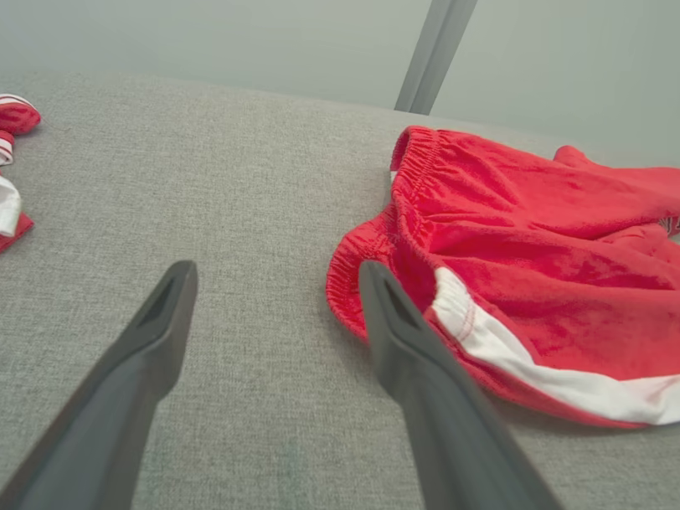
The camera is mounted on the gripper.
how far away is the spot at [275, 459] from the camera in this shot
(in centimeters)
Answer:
It's roughly 14.6 centimeters from the lens.
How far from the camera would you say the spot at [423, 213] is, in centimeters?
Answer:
23.4 centimeters from the camera.
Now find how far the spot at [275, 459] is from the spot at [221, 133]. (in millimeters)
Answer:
Looks like 231 millimeters.
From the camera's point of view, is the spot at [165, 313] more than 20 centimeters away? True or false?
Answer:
false
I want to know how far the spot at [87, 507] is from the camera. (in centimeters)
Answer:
Around 5.3 centimeters.
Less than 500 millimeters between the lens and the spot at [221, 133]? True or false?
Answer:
true
